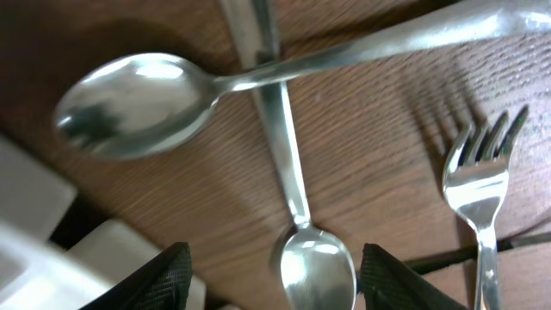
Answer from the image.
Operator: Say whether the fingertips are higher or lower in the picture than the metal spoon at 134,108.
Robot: lower
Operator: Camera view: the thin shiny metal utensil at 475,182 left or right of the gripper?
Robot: right
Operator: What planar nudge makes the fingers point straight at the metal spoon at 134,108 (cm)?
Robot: 5.8cm left, then 4.0cm up
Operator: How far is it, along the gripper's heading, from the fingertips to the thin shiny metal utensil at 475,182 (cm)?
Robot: about 3.6cm
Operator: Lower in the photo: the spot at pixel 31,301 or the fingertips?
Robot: the spot at pixel 31,301
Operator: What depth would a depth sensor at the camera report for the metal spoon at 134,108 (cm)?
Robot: about 11.7cm
